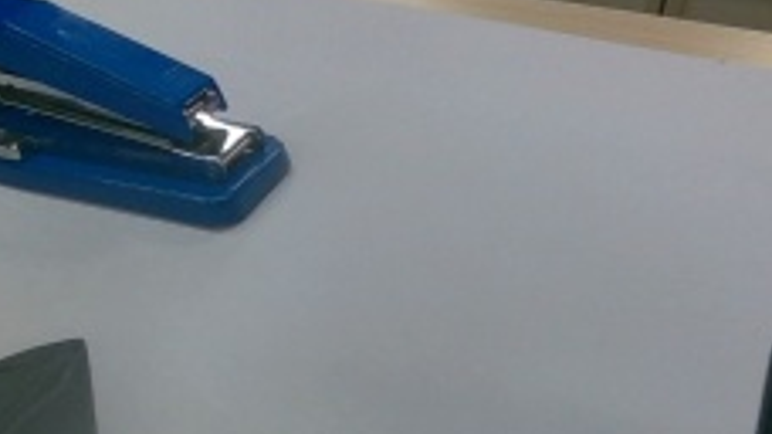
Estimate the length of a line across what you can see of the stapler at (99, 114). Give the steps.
Actual size: about 5.7 cm
Edge pixels: (82, 197), (116, 35)
Size in pixels = sqrt((116 - 82)^2 + (197 - 35)^2) = 166 px
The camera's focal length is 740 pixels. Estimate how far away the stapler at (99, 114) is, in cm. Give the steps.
Distance = focal length * actual size / size in pixels = 740 * 5.7 / 166 = 25.4 cm
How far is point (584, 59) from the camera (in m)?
0.337
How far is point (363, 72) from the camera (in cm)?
33.4
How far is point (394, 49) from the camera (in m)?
0.351
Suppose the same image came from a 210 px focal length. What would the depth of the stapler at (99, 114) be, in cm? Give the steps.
Distance = focal length * actual size / size in pixels = 210 * 5.7 / 166 = 7.2 cm
